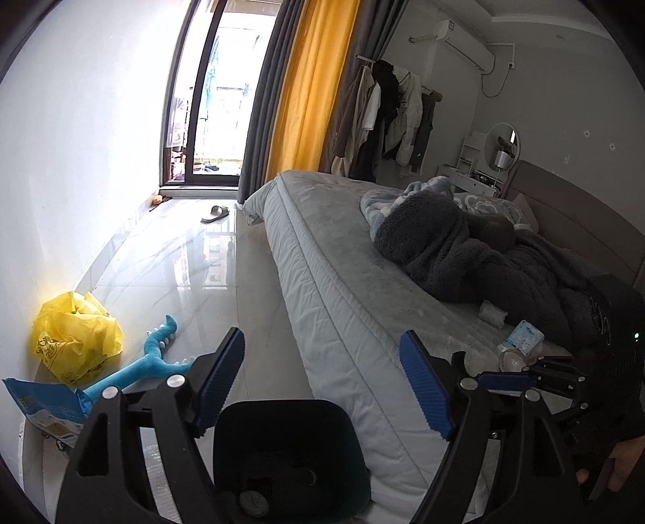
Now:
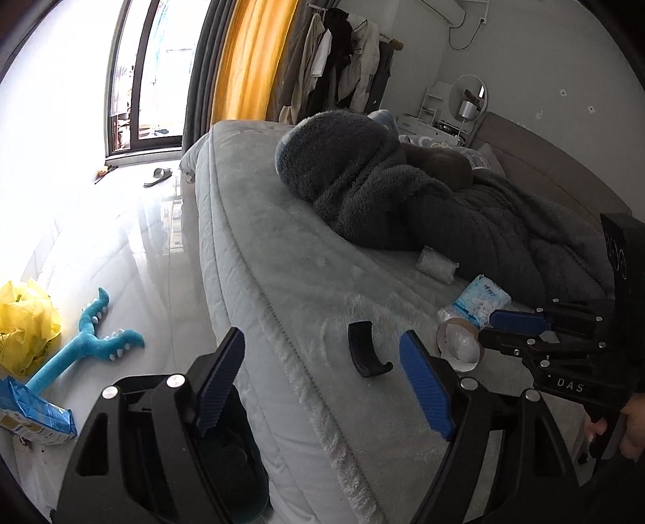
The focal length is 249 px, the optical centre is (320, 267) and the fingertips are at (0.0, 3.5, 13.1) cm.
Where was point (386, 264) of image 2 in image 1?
[459, 314]
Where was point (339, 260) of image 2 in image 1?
[432, 312]
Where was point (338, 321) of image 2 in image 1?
[441, 353]
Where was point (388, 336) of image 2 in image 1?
[471, 362]
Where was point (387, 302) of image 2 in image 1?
[466, 341]
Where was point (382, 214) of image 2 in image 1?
[459, 277]
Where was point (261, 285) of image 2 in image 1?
[385, 329]
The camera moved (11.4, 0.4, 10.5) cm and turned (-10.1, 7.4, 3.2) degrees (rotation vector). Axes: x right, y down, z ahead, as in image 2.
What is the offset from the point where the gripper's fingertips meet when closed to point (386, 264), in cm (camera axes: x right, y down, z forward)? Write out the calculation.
Same point in image 1: (459, 314)
Lens distortion: too large to triangulate
Depth: about 32.8 cm
Right of the camera: about 9.0 cm
Down from the camera: about -0.3 cm
Offset = (right, down, depth) - fingertips = (9.0, -0.3, 32.8) - (0.0, 3.5, 13.1) = (9.0, -3.8, 19.7) cm
Between the fingers? no
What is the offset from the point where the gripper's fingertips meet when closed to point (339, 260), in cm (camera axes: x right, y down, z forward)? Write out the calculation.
Same point in image 1: (432, 312)
Lens distortion: too large to triangulate
Depth: about 29.6 cm
Right of the camera = (x - centre x) * depth / focal length = (339 - 320) * 29.6 / 249 = 2.3 cm
Down from the camera = (y - centre y) * depth / focal length = (260 - 267) * 29.6 / 249 = -0.8 cm
Offset = (right, down, depth) - fingertips = (2.3, -0.8, 29.6) - (0.0, 3.5, 13.1) = (2.3, -4.3, 16.5) cm
Between the fingers? no
